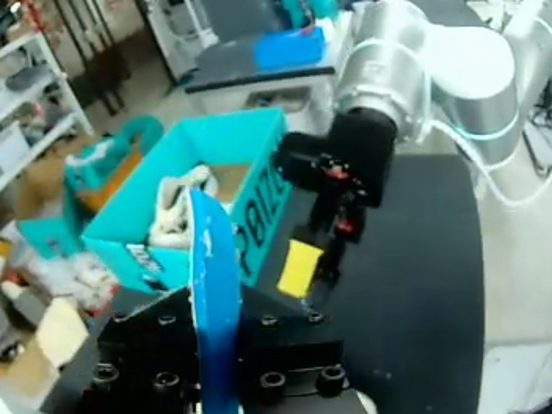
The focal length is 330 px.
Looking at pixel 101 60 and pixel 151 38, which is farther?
pixel 151 38

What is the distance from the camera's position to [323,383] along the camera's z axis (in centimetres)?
7.2

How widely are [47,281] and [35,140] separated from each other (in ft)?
3.614

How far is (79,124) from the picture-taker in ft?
7.233

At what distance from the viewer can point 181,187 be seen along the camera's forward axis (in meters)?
0.692

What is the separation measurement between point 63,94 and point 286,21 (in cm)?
173.5

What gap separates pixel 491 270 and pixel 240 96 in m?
1.429

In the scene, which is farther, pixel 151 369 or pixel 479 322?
pixel 479 322

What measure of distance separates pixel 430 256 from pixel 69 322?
142.8cm

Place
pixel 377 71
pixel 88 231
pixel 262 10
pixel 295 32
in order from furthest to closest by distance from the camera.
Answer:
1. pixel 262 10
2. pixel 295 32
3. pixel 88 231
4. pixel 377 71

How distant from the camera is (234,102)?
1.620m

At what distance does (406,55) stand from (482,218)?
1.382m

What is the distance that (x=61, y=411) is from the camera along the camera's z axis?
426mm

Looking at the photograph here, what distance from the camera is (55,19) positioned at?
78.24 inches

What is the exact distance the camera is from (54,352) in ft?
3.778

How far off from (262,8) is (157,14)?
278.2 centimetres

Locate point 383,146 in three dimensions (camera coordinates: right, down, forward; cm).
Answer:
(9.9, -5.2, 28.8)

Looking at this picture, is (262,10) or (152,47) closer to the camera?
(262,10)

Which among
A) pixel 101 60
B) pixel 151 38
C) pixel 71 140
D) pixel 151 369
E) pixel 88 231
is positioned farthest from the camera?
pixel 151 38

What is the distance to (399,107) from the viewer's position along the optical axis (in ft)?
1.004

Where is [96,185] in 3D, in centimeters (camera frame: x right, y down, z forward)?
(-91.9, -9.5, 153.1)

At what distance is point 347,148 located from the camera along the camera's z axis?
0.284m

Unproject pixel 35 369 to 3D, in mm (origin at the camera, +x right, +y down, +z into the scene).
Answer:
(-1081, 829, 1134)
